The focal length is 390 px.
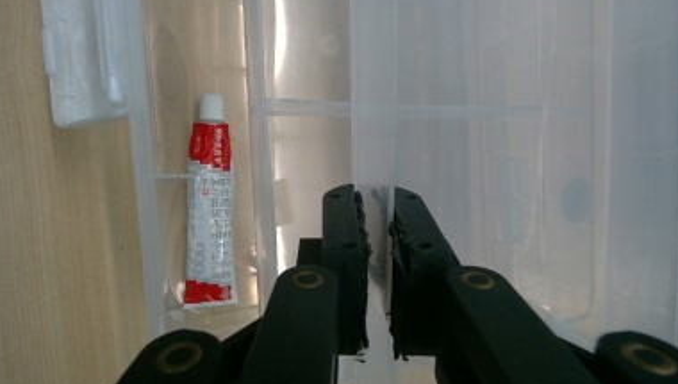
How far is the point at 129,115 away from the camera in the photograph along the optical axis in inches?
5.75

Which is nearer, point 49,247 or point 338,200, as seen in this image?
point 338,200

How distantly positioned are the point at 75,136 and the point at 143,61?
101 mm

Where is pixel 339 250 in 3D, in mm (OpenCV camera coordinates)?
(0, 12, 78)

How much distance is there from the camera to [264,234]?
26.0 cm

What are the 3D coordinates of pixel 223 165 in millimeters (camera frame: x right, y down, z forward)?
(-69, -16, 232)

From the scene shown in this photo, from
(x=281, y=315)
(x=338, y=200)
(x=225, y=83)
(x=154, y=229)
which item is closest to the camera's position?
(x=281, y=315)

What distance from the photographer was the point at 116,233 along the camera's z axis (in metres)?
0.228

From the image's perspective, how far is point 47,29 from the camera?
0.558 ft

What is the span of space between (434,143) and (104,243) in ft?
0.645

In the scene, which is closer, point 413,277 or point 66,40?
point 413,277

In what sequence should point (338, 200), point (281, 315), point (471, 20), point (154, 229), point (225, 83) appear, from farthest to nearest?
point (225, 83), point (471, 20), point (154, 229), point (338, 200), point (281, 315)

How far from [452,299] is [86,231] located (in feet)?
0.741

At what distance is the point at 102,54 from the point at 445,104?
151 mm

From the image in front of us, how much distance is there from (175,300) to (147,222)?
98 millimetres

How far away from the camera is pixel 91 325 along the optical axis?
224 millimetres

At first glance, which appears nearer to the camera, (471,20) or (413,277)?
(413,277)

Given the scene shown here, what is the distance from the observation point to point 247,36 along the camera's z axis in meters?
0.254

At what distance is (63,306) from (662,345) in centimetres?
26.4

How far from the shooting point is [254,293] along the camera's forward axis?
0.255 metres

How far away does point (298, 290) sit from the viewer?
0.221 ft

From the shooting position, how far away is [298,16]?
0.250 metres

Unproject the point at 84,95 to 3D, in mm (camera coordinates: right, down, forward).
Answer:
(-112, -43, 169)
